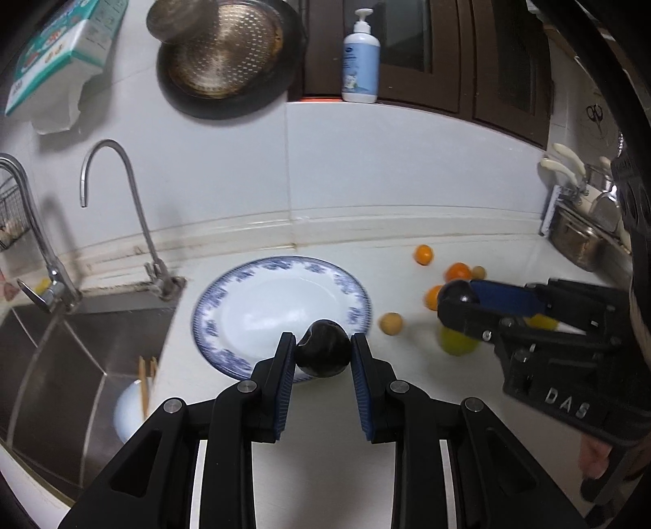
1. Looking at this photo, what's the depth of the dark round fruit at pixel x=323, y=353? Round it. Use a full sentence.
Seen from the camera, the dark round fruit at pixel x=323, y=353 lies at a depth of 11 centimetres.
2. Looking at this photo, what's the depth of the blue-patterned white plate at pixel x=252, y=309? Round it. Use a full sentence.
Seen from the camera, the blue-patterned white plate at pixel x=252, y=309 lies at a depth of 31 centimetres.
3. Looking at this photo, what's the depth of the point at x=188, y=335? Round it. Use a full sentence.
Seen from the camera, the point at x=188, y=335 lies at a depth of 27 centimetres.
4. Looking at this photo, what's the depth of the point at x=411, y=249? Round it. Use a full sentence.
Seen from the camera, the point at x=411, y=249 lies at a depth of 44 centimetres.
